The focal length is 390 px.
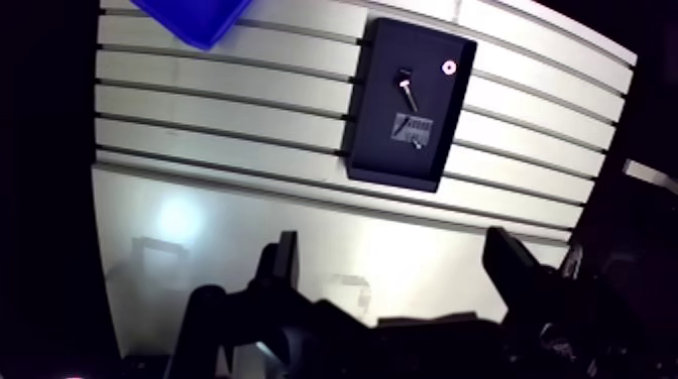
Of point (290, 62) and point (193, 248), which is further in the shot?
point (193, 248)

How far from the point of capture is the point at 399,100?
478 millimetres

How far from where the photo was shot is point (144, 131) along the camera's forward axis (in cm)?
49.7

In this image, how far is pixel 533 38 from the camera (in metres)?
0.441

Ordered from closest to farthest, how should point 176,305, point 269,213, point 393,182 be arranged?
point 393,182
point 269,213
point 176,305

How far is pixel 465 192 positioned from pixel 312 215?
227 millimetres

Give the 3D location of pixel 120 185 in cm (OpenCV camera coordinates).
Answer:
(-30.4, -1.1, 52.2)

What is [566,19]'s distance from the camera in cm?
42.4

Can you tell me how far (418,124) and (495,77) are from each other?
131mm

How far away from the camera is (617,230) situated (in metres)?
1.725

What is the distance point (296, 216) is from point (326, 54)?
0.224 metres

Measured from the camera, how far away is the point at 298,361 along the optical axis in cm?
10.7

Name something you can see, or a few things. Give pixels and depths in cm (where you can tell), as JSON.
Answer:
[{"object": "black tray", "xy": [378, 141], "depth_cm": 50.2}, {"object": "small ring-shaped washer", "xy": [448, 67]}, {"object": "small printed label", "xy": [413, 127], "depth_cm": 49.3}, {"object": "slotted aluminium desk", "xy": [202, 121], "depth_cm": 49.4}]

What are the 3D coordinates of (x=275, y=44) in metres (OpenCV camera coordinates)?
(-0.060, -0.184, 0.453)

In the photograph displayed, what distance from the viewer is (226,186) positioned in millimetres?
531

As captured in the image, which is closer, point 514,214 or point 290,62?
point 290,62

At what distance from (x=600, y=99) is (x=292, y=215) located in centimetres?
50.9

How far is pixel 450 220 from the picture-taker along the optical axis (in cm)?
56.6
